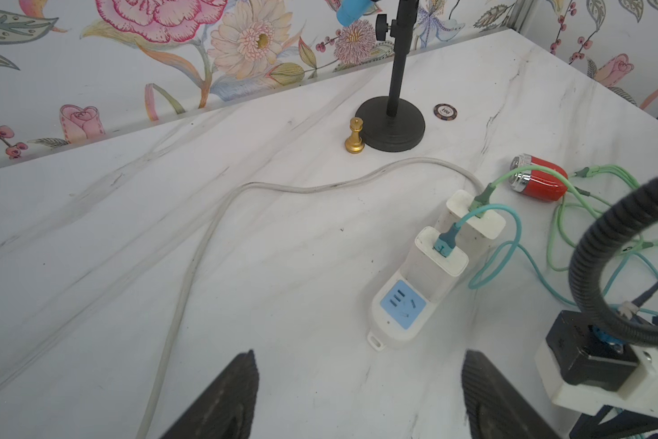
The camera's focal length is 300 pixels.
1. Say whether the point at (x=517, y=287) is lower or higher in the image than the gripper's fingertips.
Higher
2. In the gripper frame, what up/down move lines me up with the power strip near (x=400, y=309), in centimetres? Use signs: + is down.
+12.8
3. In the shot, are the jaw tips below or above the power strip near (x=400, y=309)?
Below
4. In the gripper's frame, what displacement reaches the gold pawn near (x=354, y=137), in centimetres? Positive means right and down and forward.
(-0.9, +3.2, +36.0)
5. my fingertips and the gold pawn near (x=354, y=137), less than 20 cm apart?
No
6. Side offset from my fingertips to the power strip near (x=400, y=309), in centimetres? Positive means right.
+3.7
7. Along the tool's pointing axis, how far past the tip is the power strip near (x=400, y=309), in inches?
5.8
